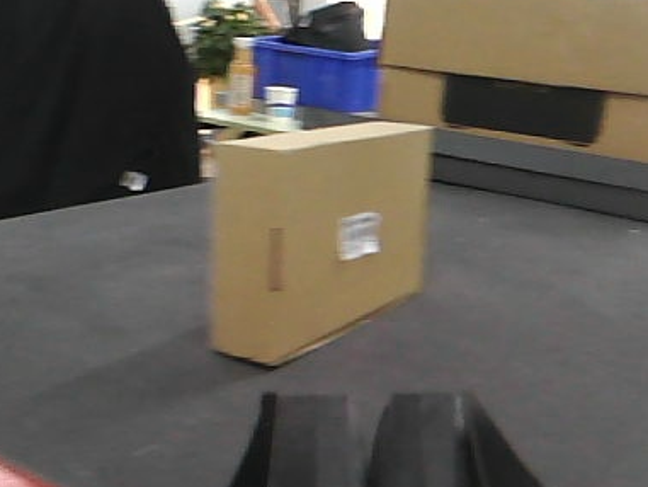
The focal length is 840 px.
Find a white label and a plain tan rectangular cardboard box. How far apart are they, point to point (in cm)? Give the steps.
White label: pixel (359, 235), depth ≈ 61.0 cm
Plain tan rectangular cardboard box: pixel (317, 239), depth ≈ 56.4 cm
Offset in the image plane ≈ 2.8 cm
Depth offset = 61.0 − 56.4 = 4.6 cm
Straight-line distance = √(offset in the image plane² + depth offset²) = √(2.8² + 4.6²) = 5.4 cm
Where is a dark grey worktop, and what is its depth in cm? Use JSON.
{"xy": [642, 339], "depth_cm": 67.7}
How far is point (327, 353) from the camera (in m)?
0.607
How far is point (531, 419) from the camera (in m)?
0.528
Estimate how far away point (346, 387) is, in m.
0.554
